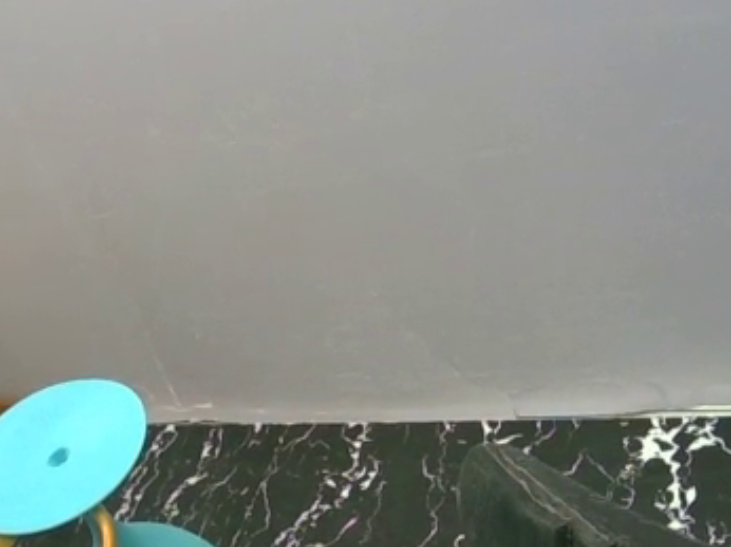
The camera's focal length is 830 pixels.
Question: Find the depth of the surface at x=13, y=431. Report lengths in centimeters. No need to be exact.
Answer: The depth is 31 centimeters.

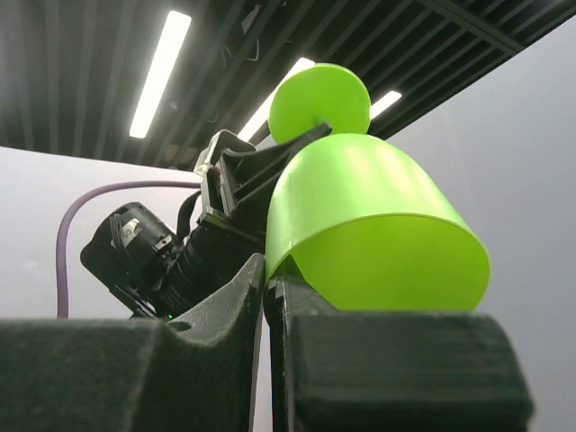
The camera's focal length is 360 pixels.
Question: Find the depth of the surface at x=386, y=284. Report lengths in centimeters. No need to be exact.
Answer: The depth is 16 centimeters.

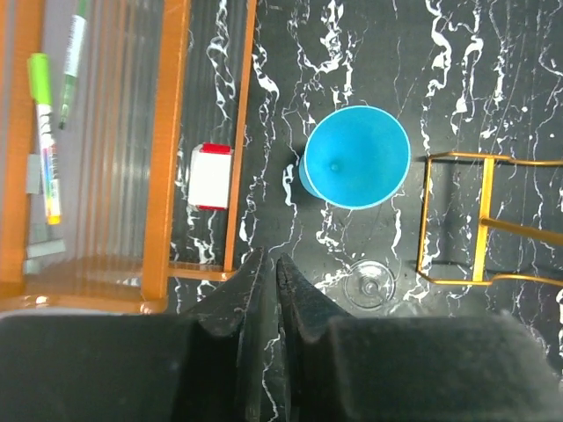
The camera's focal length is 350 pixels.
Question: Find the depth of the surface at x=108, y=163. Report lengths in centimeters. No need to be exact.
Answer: The depth is 30 centimeters.

